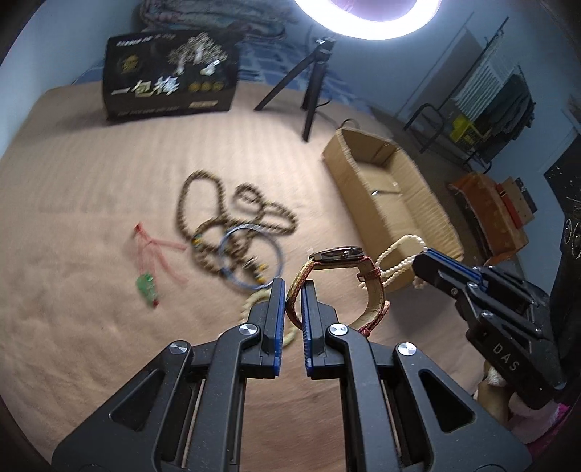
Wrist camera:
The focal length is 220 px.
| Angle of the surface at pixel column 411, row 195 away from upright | 9° |
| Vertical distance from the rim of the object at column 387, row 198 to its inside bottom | 6 cm |
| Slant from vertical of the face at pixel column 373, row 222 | 13° |
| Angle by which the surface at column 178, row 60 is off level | 76° |
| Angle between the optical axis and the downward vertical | 37° |
